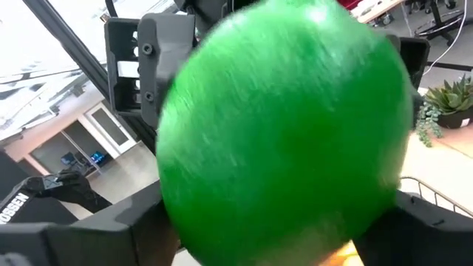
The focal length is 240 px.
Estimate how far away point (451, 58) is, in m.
2.233
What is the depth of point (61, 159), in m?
4.721
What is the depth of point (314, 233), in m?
0.061
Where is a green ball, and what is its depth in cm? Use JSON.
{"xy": [283, 130], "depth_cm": 5.4}
